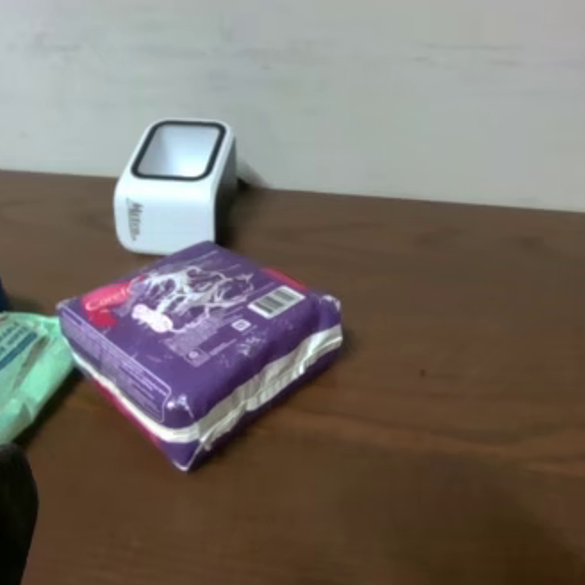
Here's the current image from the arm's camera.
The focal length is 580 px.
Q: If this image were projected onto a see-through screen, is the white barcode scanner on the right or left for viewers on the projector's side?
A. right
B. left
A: B
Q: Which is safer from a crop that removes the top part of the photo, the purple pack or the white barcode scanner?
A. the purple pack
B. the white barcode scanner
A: A
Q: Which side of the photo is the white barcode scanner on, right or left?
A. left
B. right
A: A
